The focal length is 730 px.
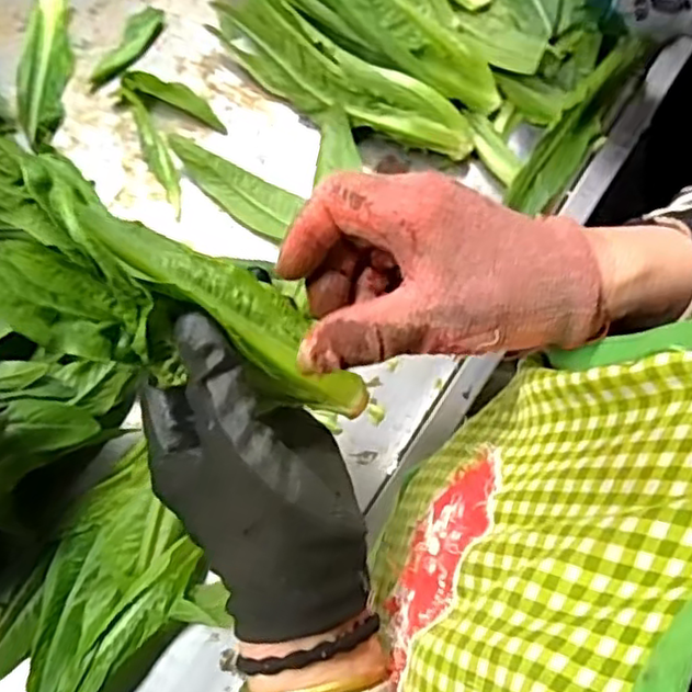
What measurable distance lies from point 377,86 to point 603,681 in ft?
1.46

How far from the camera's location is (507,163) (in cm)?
54.8

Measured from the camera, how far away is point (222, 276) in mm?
303

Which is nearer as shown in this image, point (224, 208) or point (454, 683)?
point (454, 683)

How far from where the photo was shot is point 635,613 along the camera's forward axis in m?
0.18

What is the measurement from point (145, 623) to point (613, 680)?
1.103 feet

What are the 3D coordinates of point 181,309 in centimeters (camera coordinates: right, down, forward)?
(-6.7, -1.4, 29.7)

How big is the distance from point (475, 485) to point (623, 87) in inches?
16.45

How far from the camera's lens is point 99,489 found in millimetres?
455

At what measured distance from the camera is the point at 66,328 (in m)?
0.28

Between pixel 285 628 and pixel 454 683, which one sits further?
pixel 285 628

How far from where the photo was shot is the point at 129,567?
442 millimetres

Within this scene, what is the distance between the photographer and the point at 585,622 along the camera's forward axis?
0.637 ft

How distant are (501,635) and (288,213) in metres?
0.39

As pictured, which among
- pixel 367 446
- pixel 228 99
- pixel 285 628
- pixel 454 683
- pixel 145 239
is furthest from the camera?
pixel 228 99

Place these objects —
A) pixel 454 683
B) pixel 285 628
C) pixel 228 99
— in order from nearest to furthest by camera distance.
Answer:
pixel 454 683 < pixel 285 628 < pixel 228 99

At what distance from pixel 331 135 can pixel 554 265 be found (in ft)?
0.97

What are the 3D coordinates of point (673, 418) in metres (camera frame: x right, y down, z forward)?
(0.102, 0.023, 0.229)

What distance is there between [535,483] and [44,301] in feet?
0.67

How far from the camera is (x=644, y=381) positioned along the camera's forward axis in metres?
0.24

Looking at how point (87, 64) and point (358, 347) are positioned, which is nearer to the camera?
point (358, 347)

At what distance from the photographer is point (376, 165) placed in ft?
1.84

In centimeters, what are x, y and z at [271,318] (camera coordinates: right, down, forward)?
(-3.2, -1.1, 31.0)
